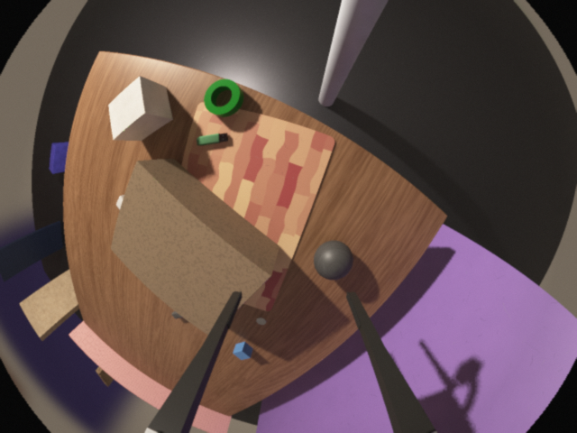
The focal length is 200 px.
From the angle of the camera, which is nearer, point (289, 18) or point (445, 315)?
point (445, 315)

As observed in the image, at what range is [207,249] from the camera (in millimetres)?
217

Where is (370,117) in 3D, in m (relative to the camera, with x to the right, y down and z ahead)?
(0.489, -0.585, 1.015)

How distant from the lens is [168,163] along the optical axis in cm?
25.0

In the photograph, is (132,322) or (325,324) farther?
(132,322)

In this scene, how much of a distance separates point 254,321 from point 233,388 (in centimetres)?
38.1

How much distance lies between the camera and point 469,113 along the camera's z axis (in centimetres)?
89.9

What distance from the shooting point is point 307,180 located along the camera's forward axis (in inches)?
10.73

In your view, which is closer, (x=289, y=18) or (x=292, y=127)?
(x=292, y=127)

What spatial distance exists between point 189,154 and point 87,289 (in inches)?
26.85

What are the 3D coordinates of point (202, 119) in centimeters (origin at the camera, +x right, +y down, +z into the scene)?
(-13.0, -14.6, 25.7)

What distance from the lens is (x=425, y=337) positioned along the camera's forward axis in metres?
0.311

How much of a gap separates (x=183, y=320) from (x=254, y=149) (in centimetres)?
40.7

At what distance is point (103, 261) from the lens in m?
0.363

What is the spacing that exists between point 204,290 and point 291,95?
1.129m

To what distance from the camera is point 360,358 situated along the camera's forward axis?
0.457m

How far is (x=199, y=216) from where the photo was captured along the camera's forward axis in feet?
0.702

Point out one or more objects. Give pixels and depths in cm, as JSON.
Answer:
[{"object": "ball", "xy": [333, 260], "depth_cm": 24.6}, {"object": "coin", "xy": [261, 320], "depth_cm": 35.0}, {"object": "cube", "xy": [242, 351], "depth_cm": 35.1}, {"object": "box", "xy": [188, 243], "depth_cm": 21.7}, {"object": "plug", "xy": [212, 139], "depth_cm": 25.8}]
